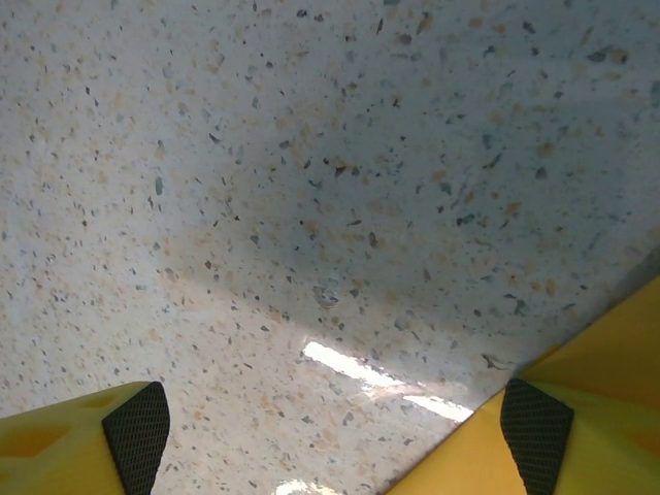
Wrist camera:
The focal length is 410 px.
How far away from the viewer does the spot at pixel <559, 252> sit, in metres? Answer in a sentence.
The spot at pixel <559, 252> appears at a camera distance of 0.083 metres.
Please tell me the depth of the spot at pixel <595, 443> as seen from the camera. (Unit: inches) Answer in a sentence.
Measured from the camera, the spot at pixel <595, 443> is 2.5 inches away.
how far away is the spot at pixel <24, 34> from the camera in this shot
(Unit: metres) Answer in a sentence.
The distance from the camera to the spot at pixel <24, 34> is 0.138 metres.
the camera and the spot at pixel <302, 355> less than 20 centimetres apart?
yes
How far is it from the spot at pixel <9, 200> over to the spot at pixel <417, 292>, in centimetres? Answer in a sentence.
Between the spot at pixel <9, 200> and the spot at pixel <417, 292>, the distance is 16.7 centimetres.
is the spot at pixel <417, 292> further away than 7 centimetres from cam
yes
